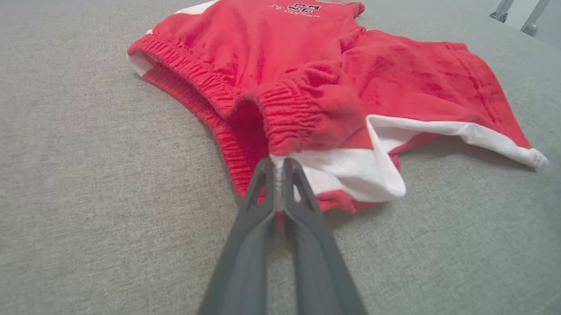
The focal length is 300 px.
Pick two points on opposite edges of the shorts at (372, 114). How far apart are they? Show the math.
Real size ~ 31.0 cm
Edges: (128, 60), (543, 153)
Apparent size = sqrt((543 - 128)**2 + (153 - 60)**2) = 425 px
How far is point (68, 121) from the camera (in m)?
0.18
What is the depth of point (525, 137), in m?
0.23
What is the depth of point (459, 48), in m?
0.28
